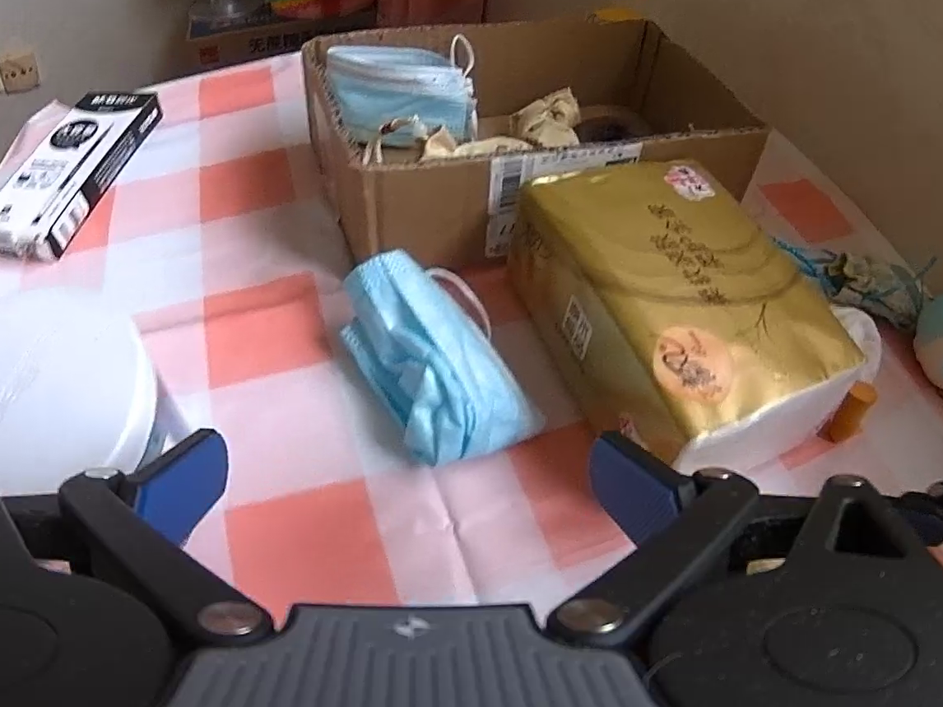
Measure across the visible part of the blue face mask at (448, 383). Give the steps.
Actual span ~ 8.7 cm
Opposite edges: (373, 258), (489, 452)
Span in the image = sqrt((489 - 373)**2 + (452 - 258)**2) = 226 px
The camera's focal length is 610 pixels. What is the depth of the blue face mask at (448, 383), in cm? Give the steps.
Distance from the camera = focal length * actual span / span in the image = 610 * 8.7 / 226 = 23.5 cm
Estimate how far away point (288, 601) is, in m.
0.19
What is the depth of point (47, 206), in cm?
30.8
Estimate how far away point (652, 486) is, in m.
0.10
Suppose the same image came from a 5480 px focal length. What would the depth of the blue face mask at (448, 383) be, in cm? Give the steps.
Distance from the camera = focal length * actual span / span in the image = 5480 * 8.7 / 226 = 211.0 cm
